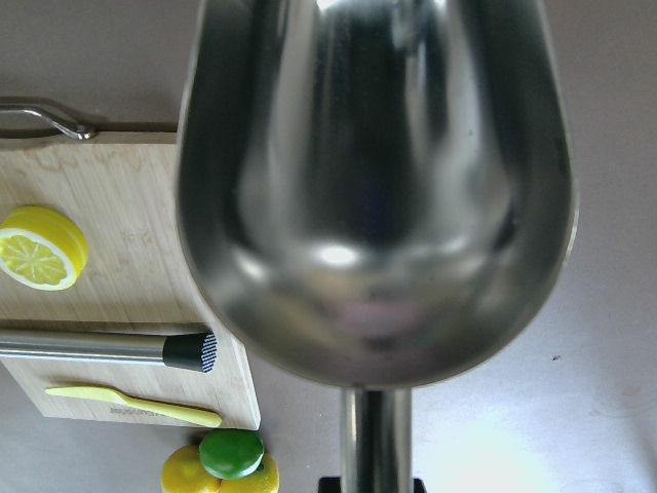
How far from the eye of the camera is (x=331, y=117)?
0.149 meters

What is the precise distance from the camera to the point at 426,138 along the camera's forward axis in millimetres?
156

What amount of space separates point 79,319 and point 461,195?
0.366 meters

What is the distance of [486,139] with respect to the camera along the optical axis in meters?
0.135

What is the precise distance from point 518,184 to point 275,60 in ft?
0.245

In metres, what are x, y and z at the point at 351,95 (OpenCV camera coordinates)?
(0.007, -0.047, 0.149)

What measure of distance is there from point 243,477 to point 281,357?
445 mm

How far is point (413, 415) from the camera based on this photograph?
1.564 ft

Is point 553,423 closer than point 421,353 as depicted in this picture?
No

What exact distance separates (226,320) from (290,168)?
50 millimetres

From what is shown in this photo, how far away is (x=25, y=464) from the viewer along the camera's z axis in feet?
2.079

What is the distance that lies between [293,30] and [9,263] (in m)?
0.301

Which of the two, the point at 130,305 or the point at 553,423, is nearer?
the point at 130,305

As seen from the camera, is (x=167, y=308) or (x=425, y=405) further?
(x=425, y=405)

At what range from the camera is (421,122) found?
0.159 meters

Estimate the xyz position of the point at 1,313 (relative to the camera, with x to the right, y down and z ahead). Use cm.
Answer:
(-27.7, 5.8, 39.9)

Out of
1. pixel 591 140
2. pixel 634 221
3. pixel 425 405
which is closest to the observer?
pixel 591 140

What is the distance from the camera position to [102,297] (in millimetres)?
376

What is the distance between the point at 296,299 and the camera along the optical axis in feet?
0.400

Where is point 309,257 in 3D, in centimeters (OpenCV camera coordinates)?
(-0.6, 0.3, 12.9)

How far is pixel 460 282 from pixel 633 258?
0.894 feet

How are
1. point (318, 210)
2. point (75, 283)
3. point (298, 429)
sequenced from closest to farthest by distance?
point (318, 210)
point (75, 283)
point (298, 429)

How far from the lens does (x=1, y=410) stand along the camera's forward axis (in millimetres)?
541
